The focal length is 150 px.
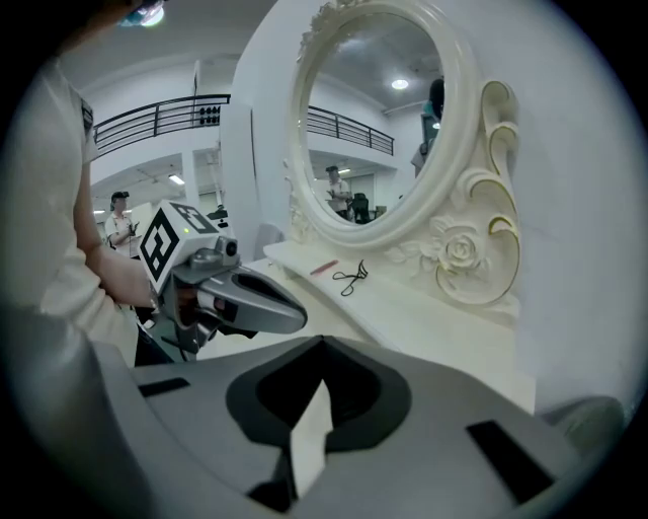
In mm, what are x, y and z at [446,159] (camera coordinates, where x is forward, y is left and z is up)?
(148, -158, 131)

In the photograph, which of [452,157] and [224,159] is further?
[224,159]

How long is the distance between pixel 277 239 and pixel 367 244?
661 millimetres

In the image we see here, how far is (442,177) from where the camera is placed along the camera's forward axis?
0.160m

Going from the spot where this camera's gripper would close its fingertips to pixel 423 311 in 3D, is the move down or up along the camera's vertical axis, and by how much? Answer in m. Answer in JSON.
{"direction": "down", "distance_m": 0.028}

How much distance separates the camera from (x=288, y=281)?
1.675 feet

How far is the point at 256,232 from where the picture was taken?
1210 mm

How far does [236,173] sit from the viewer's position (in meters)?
0.998

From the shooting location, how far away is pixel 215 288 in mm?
120

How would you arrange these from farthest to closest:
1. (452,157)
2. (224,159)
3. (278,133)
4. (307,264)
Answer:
(224,159) → (278,133) → (307,264) → (452,157)

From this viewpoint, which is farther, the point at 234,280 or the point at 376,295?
the point at 376,295

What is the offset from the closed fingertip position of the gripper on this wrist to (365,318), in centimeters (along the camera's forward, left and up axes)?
(10.3, -6.4, -3.3)

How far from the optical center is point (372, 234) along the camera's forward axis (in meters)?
0.290

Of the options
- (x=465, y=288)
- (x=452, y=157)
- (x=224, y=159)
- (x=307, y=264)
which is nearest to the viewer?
(x=452, y=157)

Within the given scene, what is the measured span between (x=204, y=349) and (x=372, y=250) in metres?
0.435

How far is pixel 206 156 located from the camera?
2.416 metres

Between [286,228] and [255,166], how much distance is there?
2.390 ft

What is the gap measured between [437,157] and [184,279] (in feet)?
1.039

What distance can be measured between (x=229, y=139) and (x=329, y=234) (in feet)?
4.078

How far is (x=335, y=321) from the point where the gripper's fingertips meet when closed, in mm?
239

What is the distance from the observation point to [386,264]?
29.9 centimetres

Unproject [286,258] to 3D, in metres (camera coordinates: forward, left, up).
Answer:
(0.459, 0.122, 0.002)

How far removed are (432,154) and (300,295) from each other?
1.411ft

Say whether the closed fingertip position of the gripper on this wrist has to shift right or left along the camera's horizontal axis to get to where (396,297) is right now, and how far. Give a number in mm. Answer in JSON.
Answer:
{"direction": "right", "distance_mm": 130}

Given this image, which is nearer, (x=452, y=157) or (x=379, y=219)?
(x=452, y=157)

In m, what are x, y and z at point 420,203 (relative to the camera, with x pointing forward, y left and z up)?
(0.198, -0.141, 0.084)

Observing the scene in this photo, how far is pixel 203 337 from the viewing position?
0.430 ft
